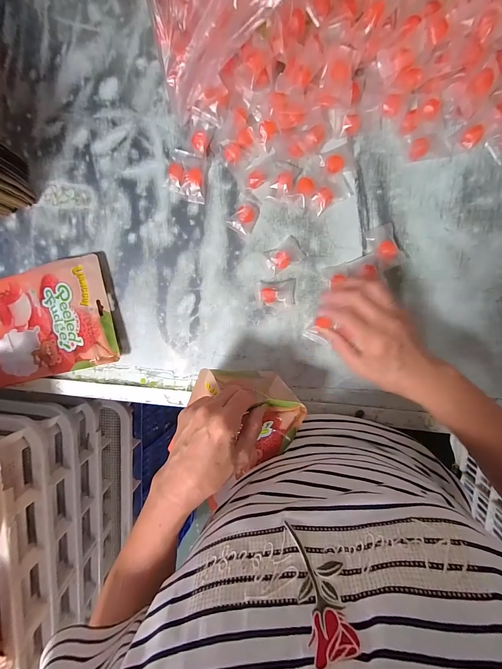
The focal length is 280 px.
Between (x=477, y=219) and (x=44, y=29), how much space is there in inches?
24.73

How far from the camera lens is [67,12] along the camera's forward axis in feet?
1.24

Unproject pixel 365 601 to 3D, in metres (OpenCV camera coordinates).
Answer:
(0.073, 0.171, 0.179)

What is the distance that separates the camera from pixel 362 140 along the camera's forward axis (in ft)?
1.13

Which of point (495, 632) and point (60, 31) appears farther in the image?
point (60, 31)

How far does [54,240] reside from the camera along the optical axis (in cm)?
41.3

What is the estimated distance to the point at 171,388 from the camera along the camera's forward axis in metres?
0.41

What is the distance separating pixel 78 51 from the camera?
38.2 cm

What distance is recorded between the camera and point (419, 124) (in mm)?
327

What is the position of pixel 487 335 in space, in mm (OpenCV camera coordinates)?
(291, 2, 342)

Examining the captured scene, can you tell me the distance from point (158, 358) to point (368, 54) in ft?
1.48

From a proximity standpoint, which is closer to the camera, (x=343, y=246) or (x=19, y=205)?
(x=343, y=246)

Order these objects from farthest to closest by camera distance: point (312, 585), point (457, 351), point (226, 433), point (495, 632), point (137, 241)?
1. point (137, 241)
2. point (457, 351)
3. point (226, 433)
4. point (312, 585)
5. point (495, 632)

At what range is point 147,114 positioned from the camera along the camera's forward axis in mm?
375

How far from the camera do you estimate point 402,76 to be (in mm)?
309

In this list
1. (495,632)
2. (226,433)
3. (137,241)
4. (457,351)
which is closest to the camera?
(495,632)

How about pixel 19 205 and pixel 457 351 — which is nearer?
pixel 457 351

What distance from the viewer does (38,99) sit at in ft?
1.30

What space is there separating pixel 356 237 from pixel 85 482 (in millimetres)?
662

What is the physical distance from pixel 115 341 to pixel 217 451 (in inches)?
9.24

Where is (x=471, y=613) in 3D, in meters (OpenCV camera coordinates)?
(0.128, 0.162, 0.161)

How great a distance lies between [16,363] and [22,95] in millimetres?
390

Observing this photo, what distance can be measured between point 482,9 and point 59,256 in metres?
0.58
